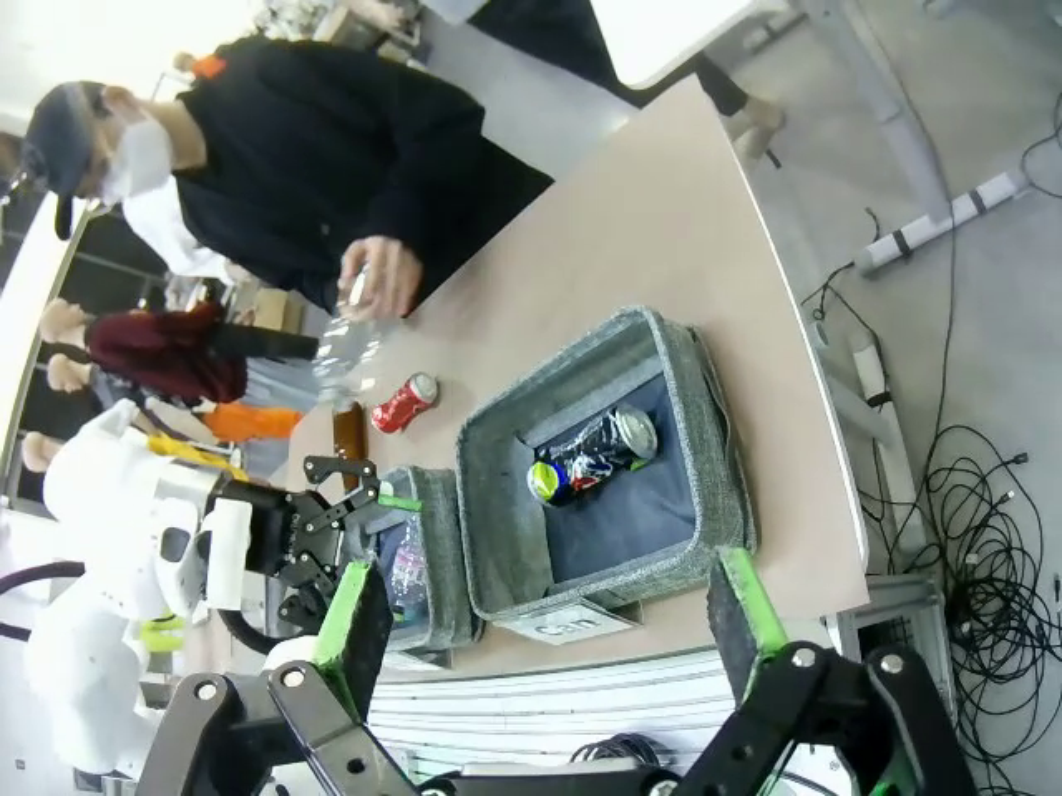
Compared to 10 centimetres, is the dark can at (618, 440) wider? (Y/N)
N
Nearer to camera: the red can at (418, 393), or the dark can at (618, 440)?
The dark can
